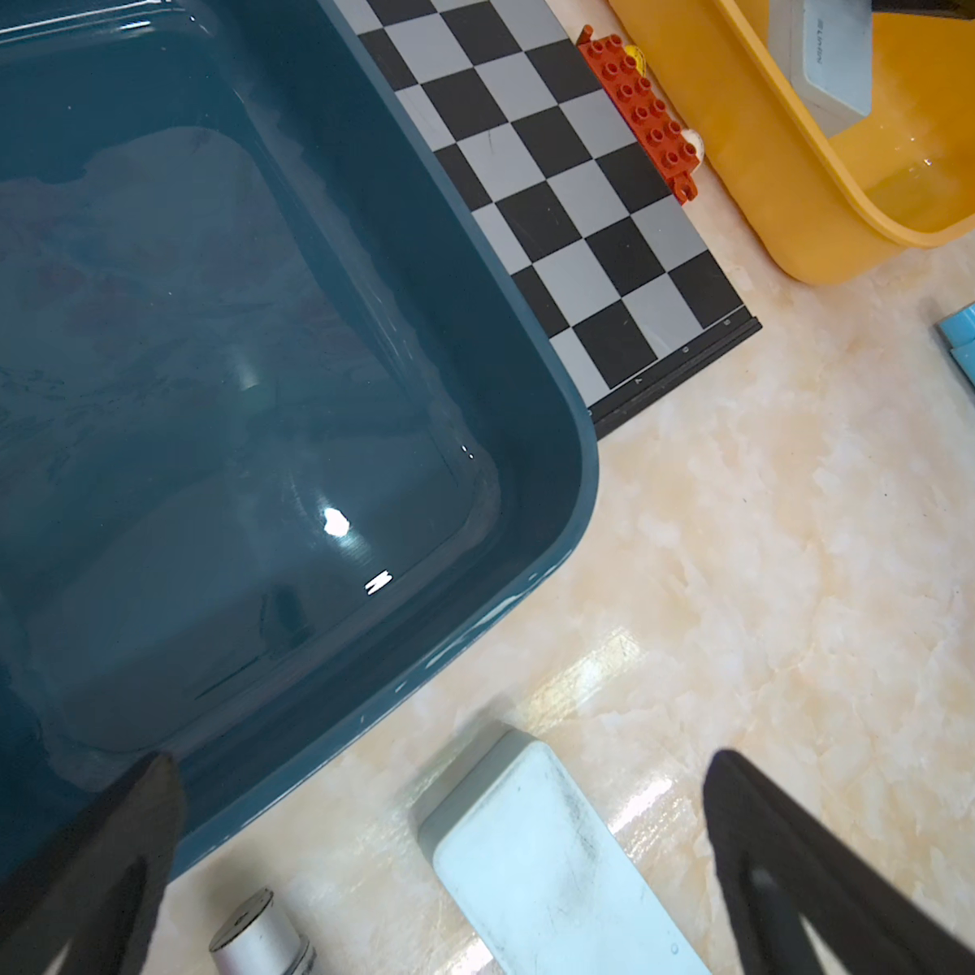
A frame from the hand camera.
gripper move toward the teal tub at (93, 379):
15 centimetres left, 2 centimetres up, 16 centimetres forward
